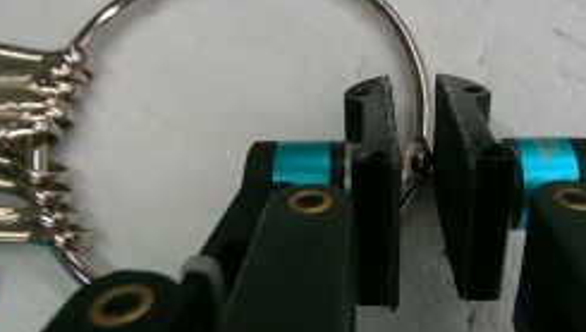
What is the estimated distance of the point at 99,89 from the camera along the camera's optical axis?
0.13 m

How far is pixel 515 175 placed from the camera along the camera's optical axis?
7.3 cm

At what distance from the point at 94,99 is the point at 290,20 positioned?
0.159ft

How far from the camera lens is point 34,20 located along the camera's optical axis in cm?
13.7

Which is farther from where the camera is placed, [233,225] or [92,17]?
[92,17]

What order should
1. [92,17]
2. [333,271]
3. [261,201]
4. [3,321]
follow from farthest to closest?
[92,17], [3,321], [261,201], [333,271]

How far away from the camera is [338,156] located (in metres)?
0.08

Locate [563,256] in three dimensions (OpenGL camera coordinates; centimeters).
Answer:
(3.3, -1.1, -5.9)

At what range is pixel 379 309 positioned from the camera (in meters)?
0.10

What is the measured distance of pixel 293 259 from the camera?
0.06 m

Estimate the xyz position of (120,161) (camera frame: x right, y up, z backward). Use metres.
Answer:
(-0.037, 0.001, -0.119)

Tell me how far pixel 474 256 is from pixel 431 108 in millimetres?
40

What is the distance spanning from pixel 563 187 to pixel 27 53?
0.393ft

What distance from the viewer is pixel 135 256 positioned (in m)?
0.11

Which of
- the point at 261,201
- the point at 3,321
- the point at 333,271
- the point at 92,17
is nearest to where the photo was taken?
the point at 333,271

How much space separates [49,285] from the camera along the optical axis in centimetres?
11.1

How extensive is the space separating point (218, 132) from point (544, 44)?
0.08m

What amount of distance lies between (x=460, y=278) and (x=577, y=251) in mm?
27

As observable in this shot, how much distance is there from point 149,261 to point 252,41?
2.14 inches

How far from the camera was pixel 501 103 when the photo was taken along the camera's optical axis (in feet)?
0.36

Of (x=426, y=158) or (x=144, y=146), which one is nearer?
(x=426, y=158)

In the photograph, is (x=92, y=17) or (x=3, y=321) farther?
(x=92, y=17)

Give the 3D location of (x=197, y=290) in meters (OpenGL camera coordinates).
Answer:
(-0.011, -0.015, -0.064)
